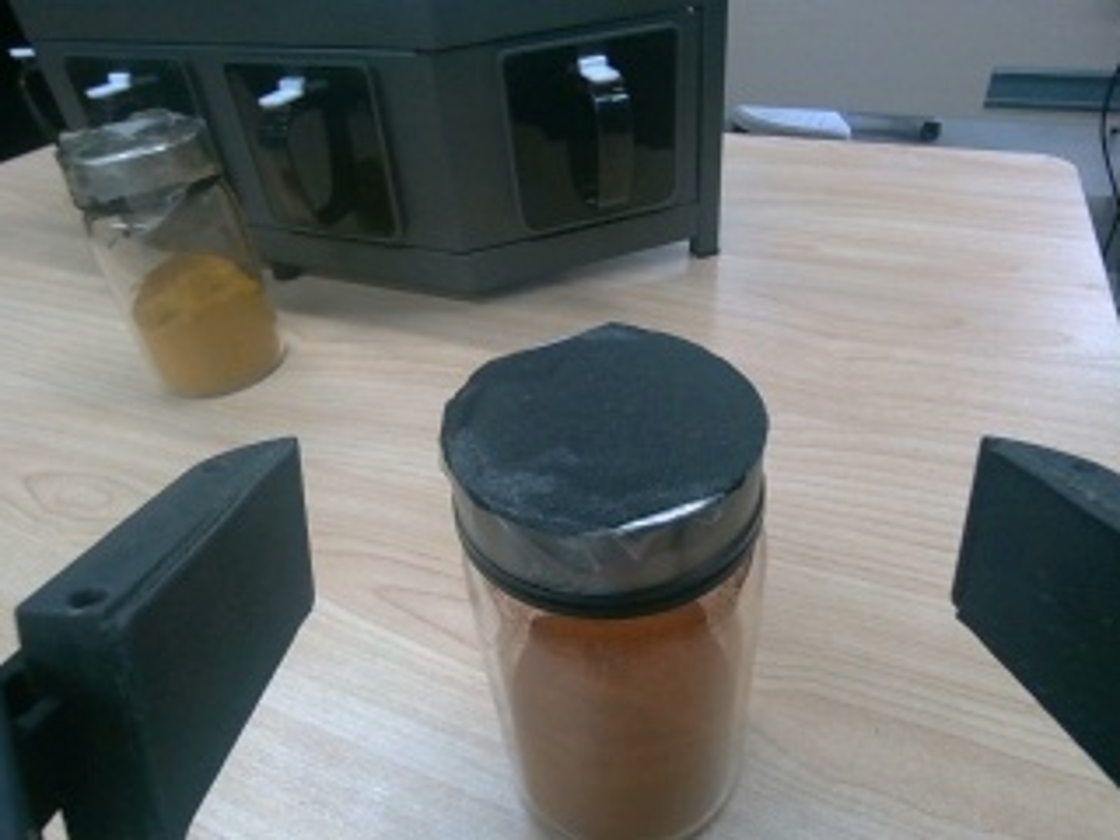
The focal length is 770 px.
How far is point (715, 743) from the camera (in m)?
0.15
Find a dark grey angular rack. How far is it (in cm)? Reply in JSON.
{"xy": [404, 120], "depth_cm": 32.5}
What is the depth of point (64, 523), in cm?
25.7
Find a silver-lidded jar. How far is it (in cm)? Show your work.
Location: (183, 253)
Opposite edges: (123, 120), (230, 394)
Size in the image = sqrt((230 - 123)^2 + (394 - 120)^2) = 294 px
Physical size: about 11.1 cm
Distance = focal length * physical size / size in the image = 770 * 11.1 / 294 = 29.1 cm
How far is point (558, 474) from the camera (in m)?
0.11
